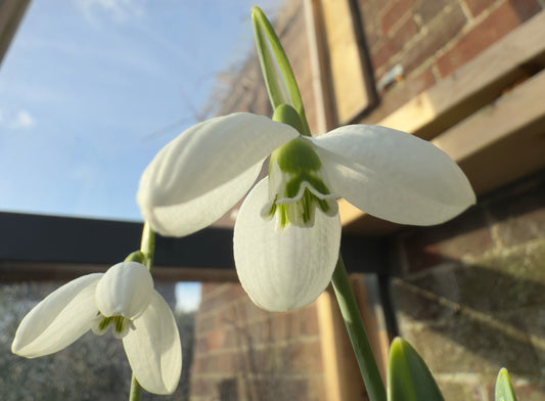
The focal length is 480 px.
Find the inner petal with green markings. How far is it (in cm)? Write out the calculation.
Position in the image: (298, 185)
Edge pixels: (296, 138), (300, 226)
Size in pixels = √((300 - 296)² + (226 - 138)²) = 88 px
Physical size ≈ 1.4 cm
Distance = focal length · physical size / size in pixels = 480 · 1.4 / 88 = 7.6 cm
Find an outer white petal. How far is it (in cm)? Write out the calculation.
Position in the image: (395, 174)
Edge pixels: (311, 139), (472, 203)
Size in pixels = √((472 - 311)² + (203 - 139)²) = 173 px
Physical size ≈ 2.4 cm
Distance = focal length · physical size / size in pixels = 480 · 2.4 / 173 = 6.7 cm
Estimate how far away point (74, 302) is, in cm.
10.0
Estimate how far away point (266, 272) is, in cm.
7.9
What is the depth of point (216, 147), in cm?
6.2
